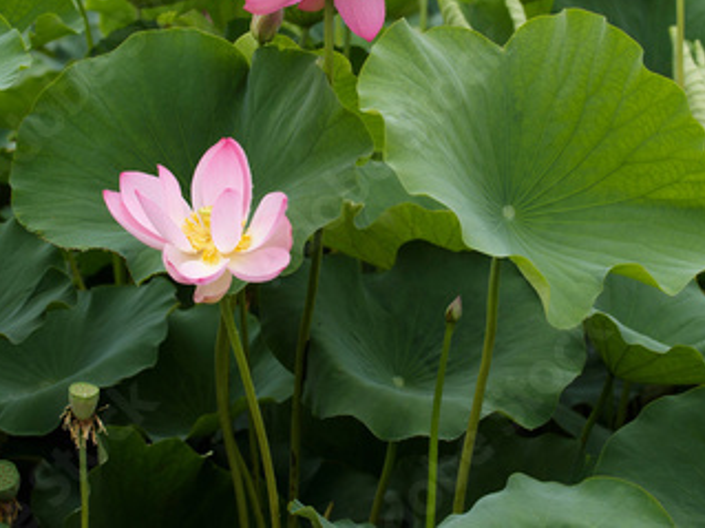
From this vantage point, how far off is the large green lotus leaf at pixel <560, 157>?
Answer: Around 191 cm.
How far is the spot at <646, 129> from where the picture was taken?
Answer: The camera is 190 cm from the spot at <646, 129>.
Find the depth of the spot at <67, 204>.
Answer: The camera is 190 cm from the spot at <67, 204>.
I want to know how far the green lotus stem at pixel <301, 365> is from the camera.
Answer: About 199 cm from the camera.
How far does the camera sit from the spot at <586, 261>?
Answer: It's 181 cm away.
Let me know whether the spot at <498, 396> is farther from the camera than 80 cm.
Answer: Yes
If I drew a straight line from the large green lotus leaf at pixel <560, 157> to the green lotus stem at pixel <301, 365>, how long would it be?
Answer: Looks like 41 cm.
